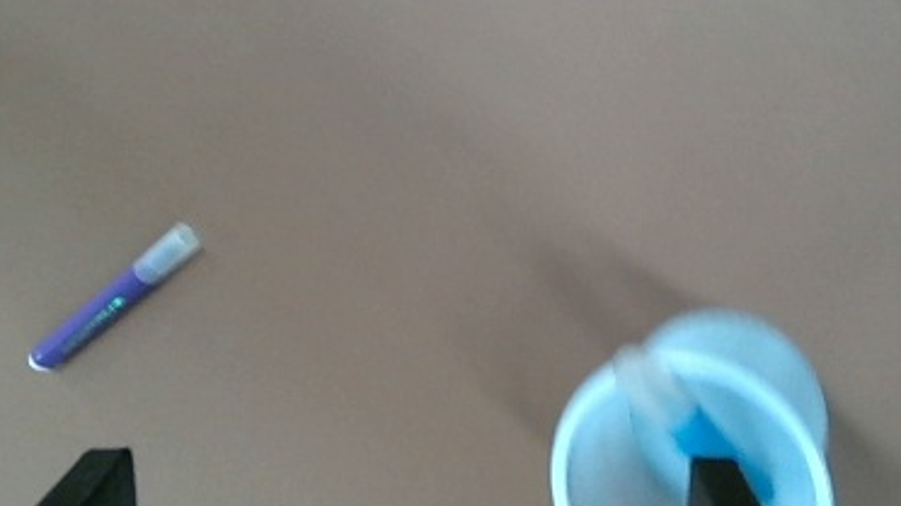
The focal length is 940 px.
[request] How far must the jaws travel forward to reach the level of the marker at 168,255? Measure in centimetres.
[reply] 32.3
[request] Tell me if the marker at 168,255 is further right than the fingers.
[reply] No.
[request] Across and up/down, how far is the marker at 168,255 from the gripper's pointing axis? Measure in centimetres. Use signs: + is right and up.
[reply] -15.0, -3.9
